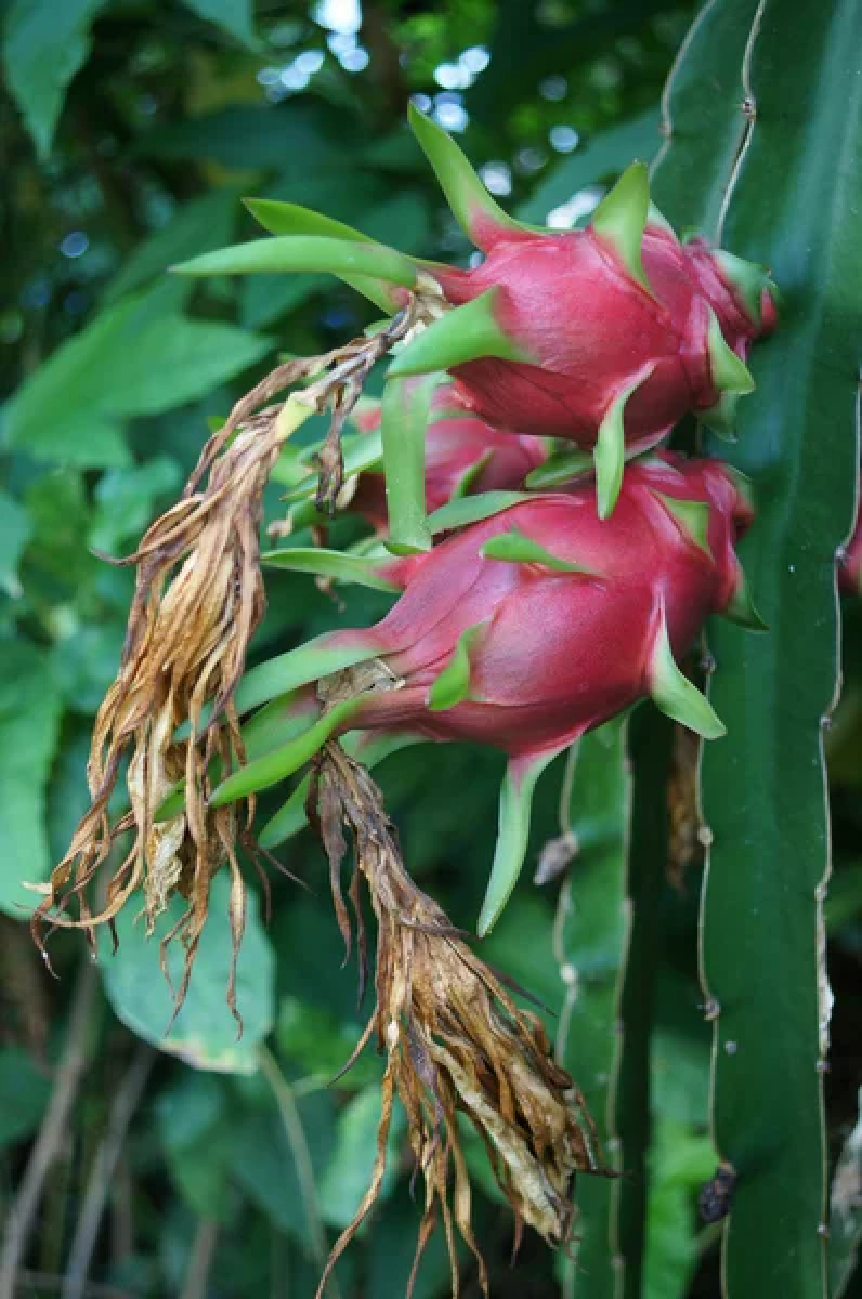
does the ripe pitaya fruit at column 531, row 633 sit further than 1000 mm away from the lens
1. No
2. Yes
1.
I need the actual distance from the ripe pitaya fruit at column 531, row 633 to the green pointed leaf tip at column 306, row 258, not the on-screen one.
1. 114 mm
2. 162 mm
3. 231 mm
1.
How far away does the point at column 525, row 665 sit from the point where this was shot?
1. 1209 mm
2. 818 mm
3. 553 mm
3.
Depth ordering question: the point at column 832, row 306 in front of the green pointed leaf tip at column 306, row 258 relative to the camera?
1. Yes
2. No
2.
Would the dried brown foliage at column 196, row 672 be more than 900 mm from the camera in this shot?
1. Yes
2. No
2.
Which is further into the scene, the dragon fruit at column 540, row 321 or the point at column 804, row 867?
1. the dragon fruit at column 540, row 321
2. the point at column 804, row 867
2.
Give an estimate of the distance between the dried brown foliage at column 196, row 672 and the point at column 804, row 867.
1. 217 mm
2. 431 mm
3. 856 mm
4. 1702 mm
1.
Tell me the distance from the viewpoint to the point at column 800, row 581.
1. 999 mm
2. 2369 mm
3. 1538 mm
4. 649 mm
4.
